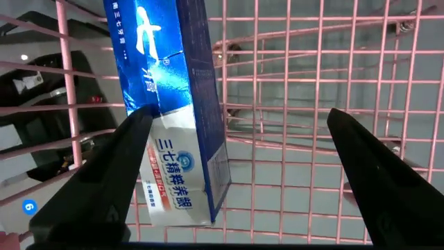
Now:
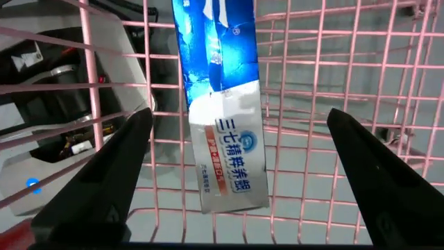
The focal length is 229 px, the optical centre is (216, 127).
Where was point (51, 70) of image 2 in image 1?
[51, 92]
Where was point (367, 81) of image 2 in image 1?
[359, 96]
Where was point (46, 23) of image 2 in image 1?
[46, 48]
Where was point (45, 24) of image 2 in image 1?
[45, 49]
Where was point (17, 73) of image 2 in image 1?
[18, 96]
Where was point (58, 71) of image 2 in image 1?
[57, 92]
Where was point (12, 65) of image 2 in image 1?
[14, 88]
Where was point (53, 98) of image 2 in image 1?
[51, 119]
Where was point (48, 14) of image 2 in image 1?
[48, 40]
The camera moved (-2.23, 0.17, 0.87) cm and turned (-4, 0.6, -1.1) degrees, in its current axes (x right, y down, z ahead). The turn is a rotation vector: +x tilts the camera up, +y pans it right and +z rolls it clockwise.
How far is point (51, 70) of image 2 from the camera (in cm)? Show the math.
In image 1: (51, 92)
Lens distortion: small
With the camera's turn undone = (51, 92) rotated by (4, -0.6, 1.1) degrees = (46, 72)
Shift in x = 46 - 51 = -5 px, too small to triangulate
Estimated depth ~ 61.5 cm
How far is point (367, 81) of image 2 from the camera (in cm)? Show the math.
In image 1: (359, 96)
Lens distortion: small
With the camera's turn undone = (359, 96) rotated by (4, -0.6, 1.1) degrees = (358, 83)
Shift in x = 358 - 367 = -9 px, too small to triangulate
Estimated depth ~ 68.3 cm
